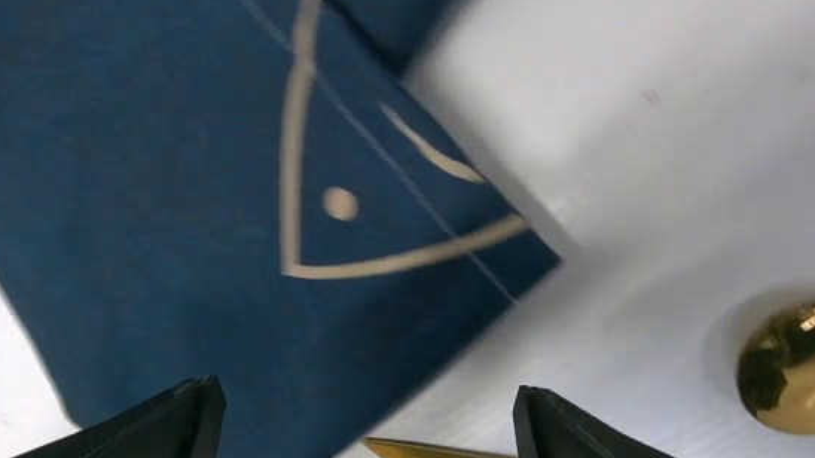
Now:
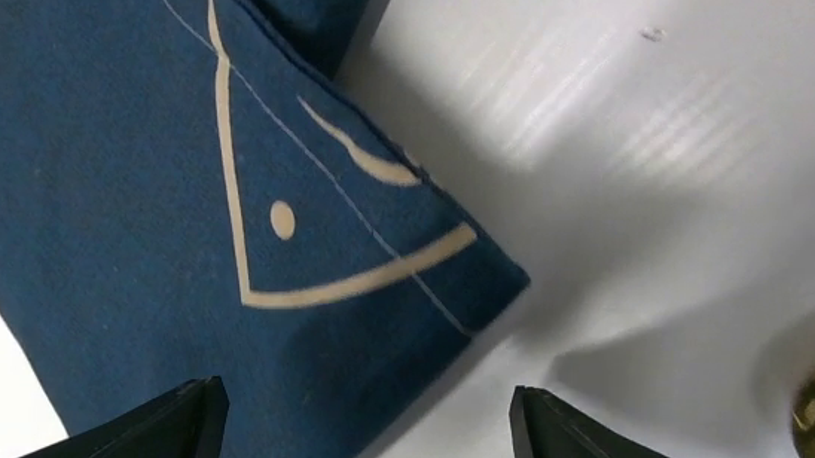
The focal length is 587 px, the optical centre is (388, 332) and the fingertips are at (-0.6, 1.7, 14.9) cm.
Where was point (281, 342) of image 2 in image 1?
[325, 308]
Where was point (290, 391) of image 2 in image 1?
[337, 349]
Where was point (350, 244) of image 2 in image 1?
[407, 226]
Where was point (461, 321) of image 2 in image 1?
[508, 289]
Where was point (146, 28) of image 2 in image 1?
[221, 27]
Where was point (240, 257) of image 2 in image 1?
[288, 234]
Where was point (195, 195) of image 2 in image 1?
[248, 176]
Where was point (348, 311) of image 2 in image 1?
[400, 281]
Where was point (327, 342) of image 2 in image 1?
[375, 307]
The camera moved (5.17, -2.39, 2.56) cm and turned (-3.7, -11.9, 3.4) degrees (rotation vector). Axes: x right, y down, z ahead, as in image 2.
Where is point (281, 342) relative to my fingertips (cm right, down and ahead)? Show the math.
In image 1: (325, 308)
Lens distortion: small
With the camera's turn undone = (325, 308) rotated by (3.7, 11.9, -3.4) degrees = (445, 270)
Parallax in x = 445 − 281 = 164 px
Pixels from centre = 445 − 388 = 57 px
Depth = (focal length × move right − pixels from centre × move ahead) / parallax = (587 × 5.17 − 57 × 2.56) / 164 = (3034.79 − 145.92) / 164 = 2888.87 / 164 = 17.6 cm
Right of the camera = (x − centre x) × depth / focal length = (281 − 388) × 17.6 / 587 = -3.2 cm
Down from the camera = (y − centre y) × depth / focal length = (342 − 332) × 17.6 / 587 = 0.3 cm
From the fingertips = (right, down, depth) − fingertips = (-3.2, 0.3, 17.6) − (-0.6, 1.7, 14.9) = (-2.6, -1.4, 2.7) cm
Between the fingers? no
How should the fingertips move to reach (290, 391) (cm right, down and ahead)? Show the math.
In image 1: (337, 349)
Lens distortion: small
With the camera's turn undone = (337, 349) rotated by (3.7, 11.9, -3.4) degrees = (459, 310)
Parallax in x = 459 − 290 = 169 px
Pixels from centre = 459 − 388 = 71 px
Depth = (focal length × move right − pixels from centre × move ahead) / parallax = (587 × 5.17 − 71 × 2.56) / 169 = (3034.79 − 181.76) / 169 = 2853.03 / 169 = 16.9 cm
Right of the camera = (x − centre x) × depth / focal length = (290 − 388) × 16.9 / 587 = -2.8 cm
Down from the camera = (y − centre y) × depth / focal length = (391 − 332) × 16.9 / 587 = 1.7 cm
From the fingertips = (right, down, depth) − fingertips = (-2.8, 1.7, 16.9) − (-0.6, 1.7, 14.9) = (-2.2, 0.0, 2.0) cm
Between the fingers? maybe
